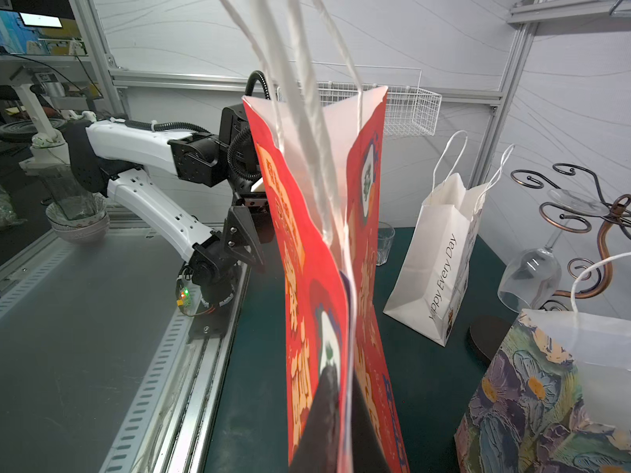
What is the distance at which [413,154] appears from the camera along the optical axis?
79.8 cm

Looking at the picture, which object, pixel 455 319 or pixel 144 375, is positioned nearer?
pixel 144 375

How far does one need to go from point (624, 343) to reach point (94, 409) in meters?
0.705

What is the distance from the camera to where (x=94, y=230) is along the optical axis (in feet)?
2.469

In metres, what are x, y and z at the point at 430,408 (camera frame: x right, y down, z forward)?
(0.200, 0.276, 0.449)

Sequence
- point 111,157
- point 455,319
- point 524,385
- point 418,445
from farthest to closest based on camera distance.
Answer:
1. point 455,319
2. point 111,157
3. point 418,445
4. point 524,385

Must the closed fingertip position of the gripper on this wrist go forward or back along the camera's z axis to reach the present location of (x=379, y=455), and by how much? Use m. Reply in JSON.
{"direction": "back", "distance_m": 0.036}

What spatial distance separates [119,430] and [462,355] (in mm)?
604

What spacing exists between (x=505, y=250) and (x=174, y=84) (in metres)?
0.994

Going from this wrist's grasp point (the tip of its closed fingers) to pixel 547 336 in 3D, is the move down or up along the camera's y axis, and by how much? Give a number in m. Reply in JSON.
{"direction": "down", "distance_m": 0.041}

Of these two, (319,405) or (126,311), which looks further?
(126,311)

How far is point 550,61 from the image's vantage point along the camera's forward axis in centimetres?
58.7

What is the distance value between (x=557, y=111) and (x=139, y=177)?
916mm

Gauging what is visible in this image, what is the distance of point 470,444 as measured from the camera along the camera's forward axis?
13.87 inches

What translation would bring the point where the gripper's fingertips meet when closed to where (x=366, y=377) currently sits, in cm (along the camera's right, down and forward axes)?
(1.2, 0.1, 0.3)

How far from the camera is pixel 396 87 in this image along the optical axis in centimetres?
68.6

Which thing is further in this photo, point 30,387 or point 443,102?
point 443,102

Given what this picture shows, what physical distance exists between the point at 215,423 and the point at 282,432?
109 millimetres

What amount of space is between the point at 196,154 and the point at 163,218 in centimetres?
17.4

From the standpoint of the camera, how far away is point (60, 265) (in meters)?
0.713

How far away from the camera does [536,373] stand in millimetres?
256

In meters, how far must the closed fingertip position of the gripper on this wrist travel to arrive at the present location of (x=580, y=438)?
0.239

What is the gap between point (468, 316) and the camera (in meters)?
0.606

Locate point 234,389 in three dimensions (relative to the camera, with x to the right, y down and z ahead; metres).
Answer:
(-0.137, 0.246, 0.476)

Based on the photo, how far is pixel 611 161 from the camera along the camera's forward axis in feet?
1.554

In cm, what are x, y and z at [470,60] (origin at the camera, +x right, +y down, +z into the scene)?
(41.3, -43.7, 66.8)

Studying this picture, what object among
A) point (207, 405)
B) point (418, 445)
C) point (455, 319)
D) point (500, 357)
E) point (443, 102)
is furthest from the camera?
point (443, 102)
